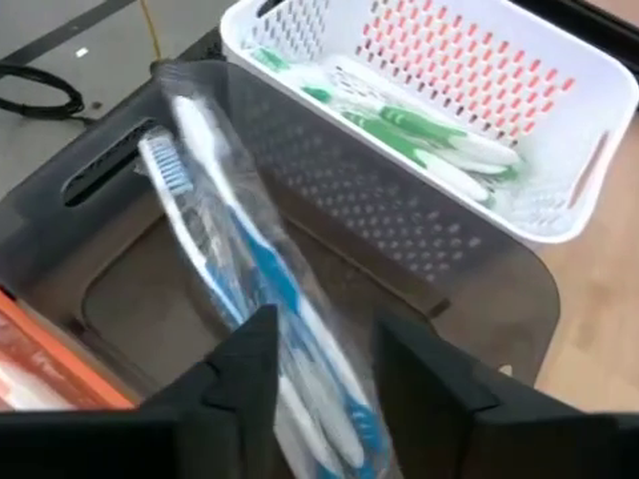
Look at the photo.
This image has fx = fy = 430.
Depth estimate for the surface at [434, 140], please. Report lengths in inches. 10.8
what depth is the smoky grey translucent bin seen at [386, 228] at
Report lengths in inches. 9.4
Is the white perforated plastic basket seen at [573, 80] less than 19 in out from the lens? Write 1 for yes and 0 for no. 1
